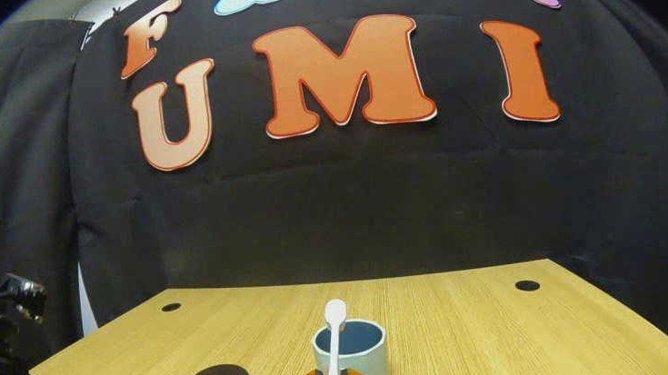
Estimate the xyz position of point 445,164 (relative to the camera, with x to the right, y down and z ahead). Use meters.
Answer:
(0.234, -0.063, 0.584)

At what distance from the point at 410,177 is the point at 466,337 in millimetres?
374

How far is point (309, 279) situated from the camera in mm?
683

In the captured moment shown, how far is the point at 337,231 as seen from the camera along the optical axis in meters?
0.648

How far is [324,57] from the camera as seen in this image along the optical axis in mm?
571

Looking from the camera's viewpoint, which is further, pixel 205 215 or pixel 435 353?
pixel 205 215

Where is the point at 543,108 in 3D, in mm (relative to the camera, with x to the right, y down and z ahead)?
(462, -235, 510)

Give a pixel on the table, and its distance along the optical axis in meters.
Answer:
[543, 366], 0.219 meters

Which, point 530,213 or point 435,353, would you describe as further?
point 530,213

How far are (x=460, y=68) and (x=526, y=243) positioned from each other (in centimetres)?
47.9

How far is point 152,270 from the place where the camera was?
0.716 metres

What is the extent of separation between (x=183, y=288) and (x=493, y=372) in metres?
0.824

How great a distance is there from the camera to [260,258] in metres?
0.693

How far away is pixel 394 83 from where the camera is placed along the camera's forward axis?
56.2cm

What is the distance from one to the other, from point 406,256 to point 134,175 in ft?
2.540

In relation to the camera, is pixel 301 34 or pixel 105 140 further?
pixel 105 140

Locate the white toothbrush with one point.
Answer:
(334, 339)

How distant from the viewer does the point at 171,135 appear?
0.663m

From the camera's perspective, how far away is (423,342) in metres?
0.346
